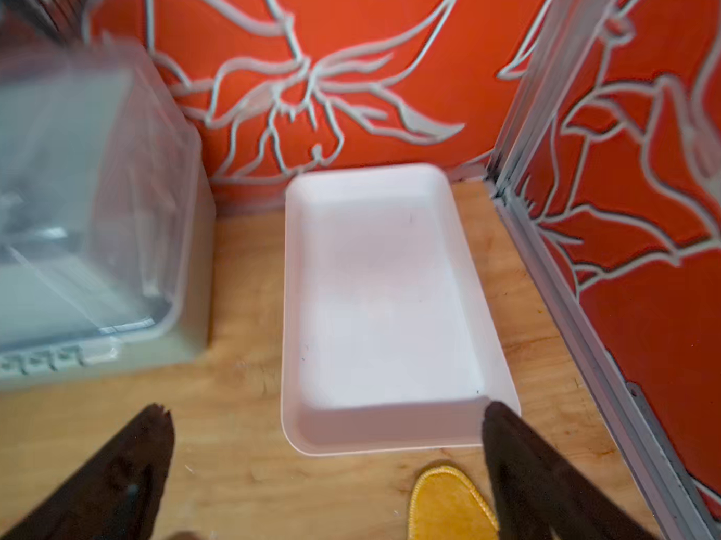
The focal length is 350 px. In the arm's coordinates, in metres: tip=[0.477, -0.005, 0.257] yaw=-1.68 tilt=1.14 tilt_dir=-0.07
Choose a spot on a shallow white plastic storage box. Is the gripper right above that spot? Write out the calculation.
Shallow white plastic storage box: at (24, 201)
Going straight down, the gripper lands at: (345, 490)
Error right in the image ≈ -0.187 m
Error up in the image ≈ 0.119 m
Image right, in the arm's axes = (cos(yaw), sin(yaw)) = (cos(-1.68), sin(-1.68)) = (-0.109, -0.994)
Image up, in the arm's axes = (-sin(yaw), cos(yaw)) = (0.994, -0.109)
Move = error right × image right + error up × image up = -0.187 × (-0.109, -0.994) + 0.119 × (0.994, -0.109) = (0.139, 0.173) m
New position = tip + move = (0.477, -0.005) + (0.139, 0.173) = (0.616, 0.168) m
Length of the move = √(0.139² + 0.173²) = 0.222 m
Lined up (within 0.02 m)? 0.222 ≥ 0.02, so no
